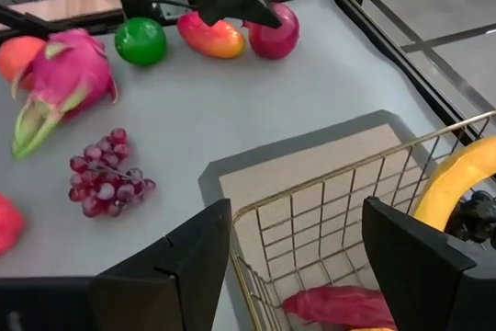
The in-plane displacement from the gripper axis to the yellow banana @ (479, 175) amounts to 17 cm right and 4 cm down.
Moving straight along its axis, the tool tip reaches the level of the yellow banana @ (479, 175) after 14 cm.
